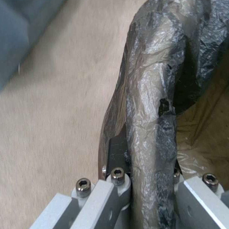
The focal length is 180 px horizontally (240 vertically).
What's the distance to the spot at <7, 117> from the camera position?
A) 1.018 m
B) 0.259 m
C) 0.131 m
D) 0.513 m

D

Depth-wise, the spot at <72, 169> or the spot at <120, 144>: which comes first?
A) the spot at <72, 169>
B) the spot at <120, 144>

B

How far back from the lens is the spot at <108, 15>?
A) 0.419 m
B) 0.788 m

B

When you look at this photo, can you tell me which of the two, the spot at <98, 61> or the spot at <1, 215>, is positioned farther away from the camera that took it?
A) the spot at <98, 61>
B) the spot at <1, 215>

A

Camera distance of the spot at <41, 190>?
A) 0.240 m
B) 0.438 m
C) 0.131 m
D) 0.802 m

B

